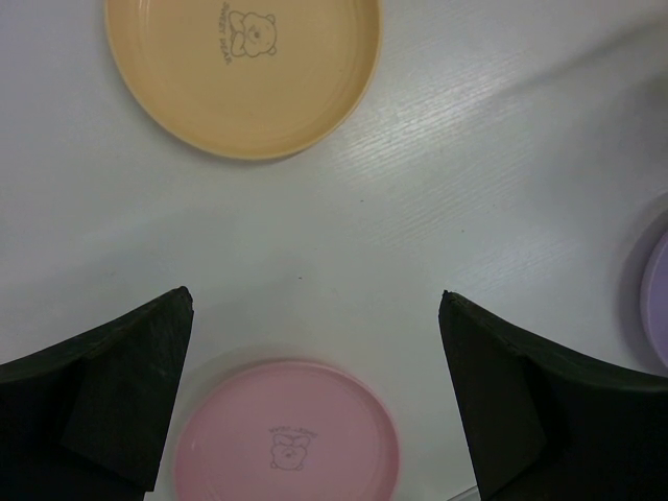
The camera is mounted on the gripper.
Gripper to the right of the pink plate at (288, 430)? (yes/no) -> Yes
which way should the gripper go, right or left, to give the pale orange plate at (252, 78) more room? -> right
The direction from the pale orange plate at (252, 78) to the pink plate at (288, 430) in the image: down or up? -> down
